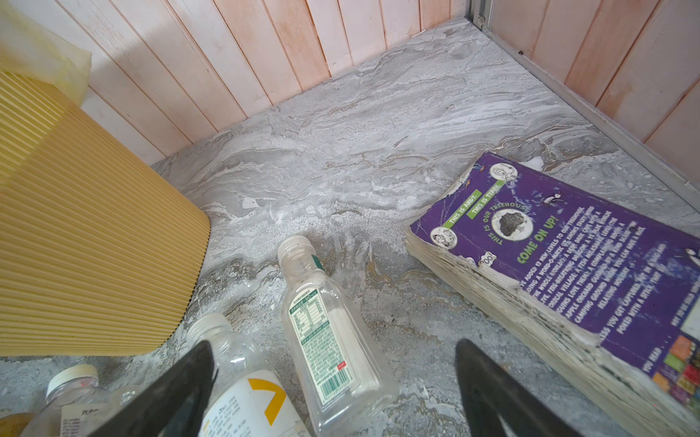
The spot at column 400, row 360 is at a depth of 212 mm.
The spot at column 414, row 287 has a depth from the camera of 236 mm.
For the spot at column 122, row 92 versus the spot at column 507, row 264, the deeper object is the spot at column 122, row 92.
From the lens, the spot at column 553, row 396 is about 170 mm away.
As for the spot at column 101, row 272 and the spot at column 349, row 52, the farther away is the spot at column 349, row 52.
